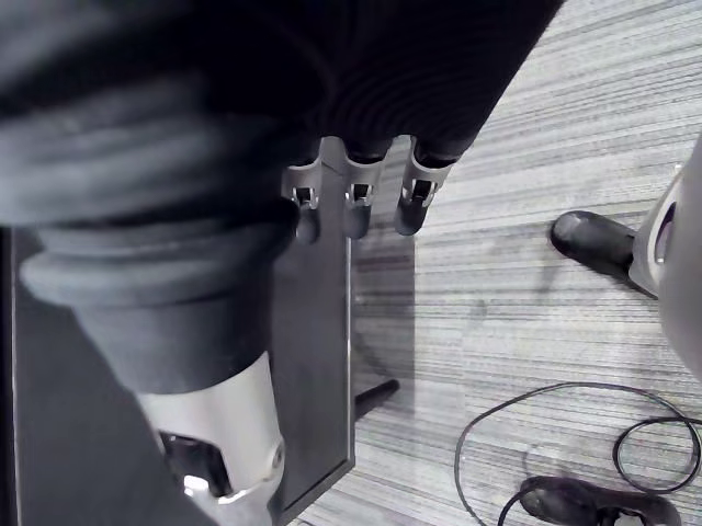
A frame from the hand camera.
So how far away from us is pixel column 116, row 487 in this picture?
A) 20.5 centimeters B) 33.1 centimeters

A)

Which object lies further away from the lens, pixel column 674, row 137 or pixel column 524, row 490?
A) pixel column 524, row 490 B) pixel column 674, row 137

A)

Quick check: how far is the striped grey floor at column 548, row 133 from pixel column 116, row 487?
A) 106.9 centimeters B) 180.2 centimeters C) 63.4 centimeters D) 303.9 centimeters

C)

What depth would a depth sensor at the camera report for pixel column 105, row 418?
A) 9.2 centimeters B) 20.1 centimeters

B)

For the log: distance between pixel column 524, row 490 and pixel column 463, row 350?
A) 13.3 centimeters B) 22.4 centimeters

B)

